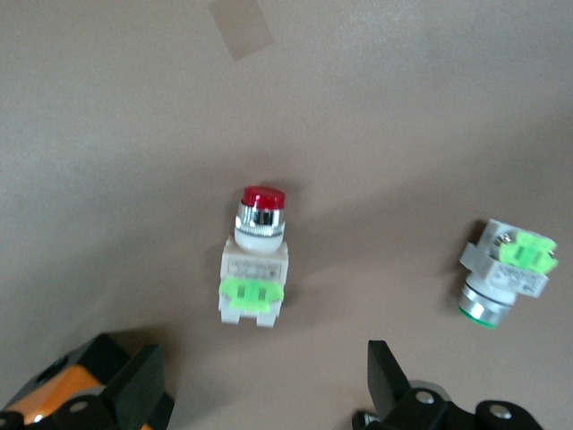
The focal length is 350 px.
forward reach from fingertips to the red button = 2.6 cm
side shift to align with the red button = Left by 0.4 cm
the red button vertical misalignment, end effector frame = Up by 7.1 cm
